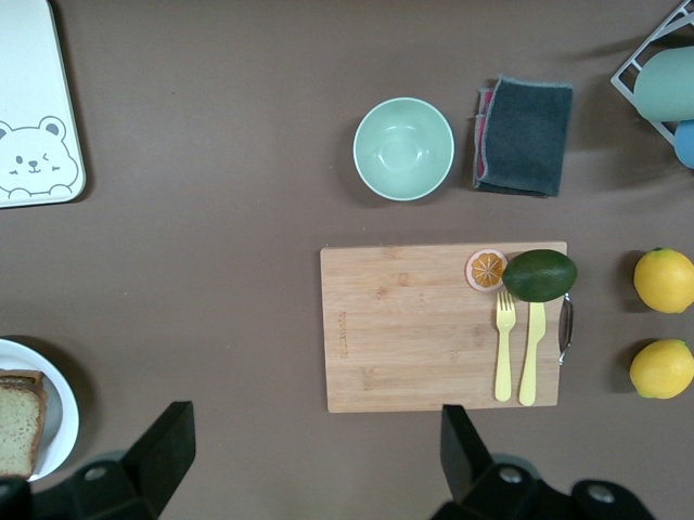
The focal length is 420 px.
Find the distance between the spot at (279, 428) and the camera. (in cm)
62.2 centimeters.
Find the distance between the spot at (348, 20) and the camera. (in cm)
52.9 centimeters.
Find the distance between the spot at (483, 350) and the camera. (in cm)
58.3 centimeters.
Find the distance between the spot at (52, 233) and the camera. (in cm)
57.9 centimeters.
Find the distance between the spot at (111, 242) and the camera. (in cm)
58.0 centimeters.
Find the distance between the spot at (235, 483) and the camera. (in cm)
63.8 centimeters.
